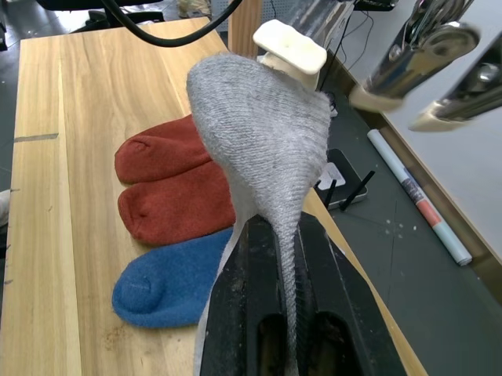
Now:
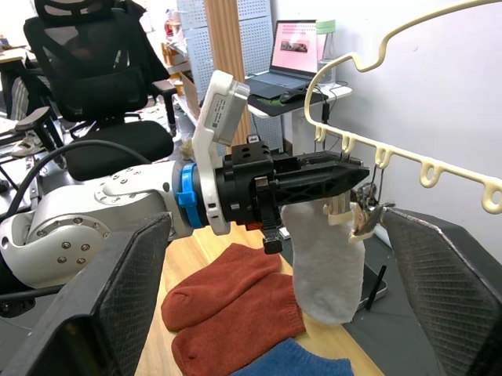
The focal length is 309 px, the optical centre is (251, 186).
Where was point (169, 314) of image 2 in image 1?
[122, 163]
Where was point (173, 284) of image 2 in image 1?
[135, 133]
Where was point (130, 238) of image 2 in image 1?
on the gripper
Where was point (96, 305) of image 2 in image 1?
on the gripper
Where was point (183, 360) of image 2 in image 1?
[131, 216]
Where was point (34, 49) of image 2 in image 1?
out of view
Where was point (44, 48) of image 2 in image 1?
out of view
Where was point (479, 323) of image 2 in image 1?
on the gripper
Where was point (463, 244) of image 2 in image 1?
on the gripper
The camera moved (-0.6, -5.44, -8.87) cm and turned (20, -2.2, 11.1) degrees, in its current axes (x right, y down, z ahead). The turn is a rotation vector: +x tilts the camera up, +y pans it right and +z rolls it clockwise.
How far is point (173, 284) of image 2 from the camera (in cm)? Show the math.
In image 1: (135, 133)
Lens distortion: small
Corrected for the turn = (135, 133) rotated by (-20, 2.2, -11.1) degrees = (149, 264)
Disparity in x = 149 − 173 = -24 px
Pixels from centre = 149 − 251 = -102 px
Depth = (focal length × move right − pixels from centre × move ahead) / disparity = (309 × (-0.6) − (-102) × (-8.87)) / (-24) = (-185.4 − 904.74) / (-24) = -1090.14 / (-24) = 45.4 cm
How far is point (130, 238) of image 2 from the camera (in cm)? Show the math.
In image 1: it moves with the camera, so can't triangulate
Depth by eye ≈ 7.7 cm
